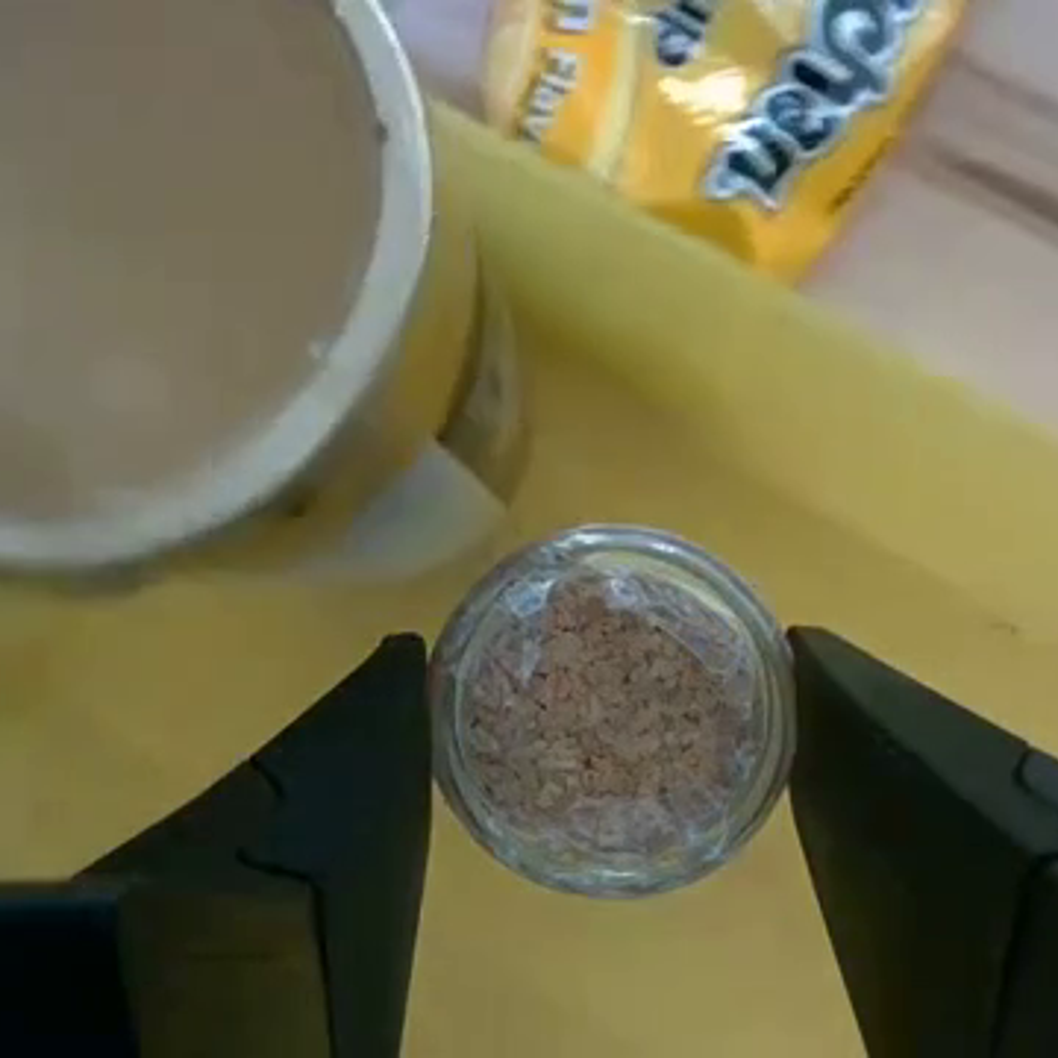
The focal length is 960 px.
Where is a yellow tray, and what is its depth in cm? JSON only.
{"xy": [994, 562], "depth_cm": 17.6}
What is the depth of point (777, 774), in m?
0.093
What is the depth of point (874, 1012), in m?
0.089
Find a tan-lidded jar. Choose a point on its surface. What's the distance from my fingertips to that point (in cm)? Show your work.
Where the fingertips would meet: at (628, 688), depth ≈ 10.9 cm
Tan-lidded jar: at (609, 665), depth ≈ 9.2 cm
Forward = object depth - fingertip depth = 9.2 - 10.9 = -1.7 cm
Right of the fingertips ≈ -0.3 cm
Down from the fingertips ≈ -0.5 cm
Total distance = √(forward² + right² + down²) = √((-1.7)² + (-0.3)² + (-0.5)²) = 1.8 cm
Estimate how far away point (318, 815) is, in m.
0.066
